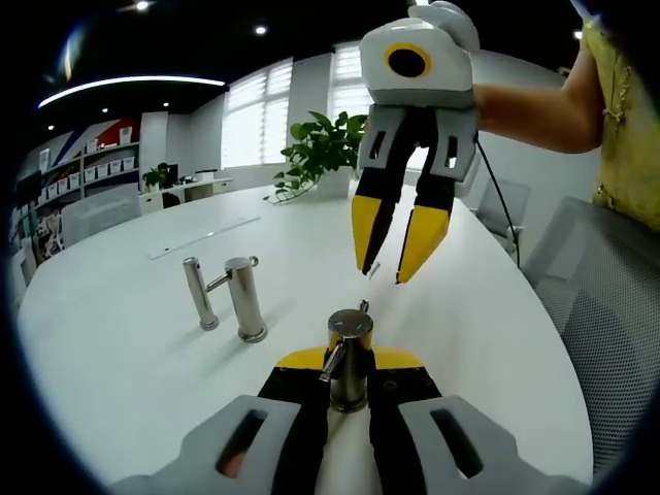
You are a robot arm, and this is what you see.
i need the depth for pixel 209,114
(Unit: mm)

3248 millimetres, roughly.

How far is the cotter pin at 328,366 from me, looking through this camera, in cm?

Approximately 8.1 centimetres.

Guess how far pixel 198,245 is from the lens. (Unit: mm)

Pixel 198,245 sits about 332 millimetres away.

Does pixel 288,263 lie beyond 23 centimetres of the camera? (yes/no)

yes

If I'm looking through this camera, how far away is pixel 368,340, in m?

The camera is 0.092 metres from pixel 368,340.

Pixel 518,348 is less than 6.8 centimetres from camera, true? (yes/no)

no

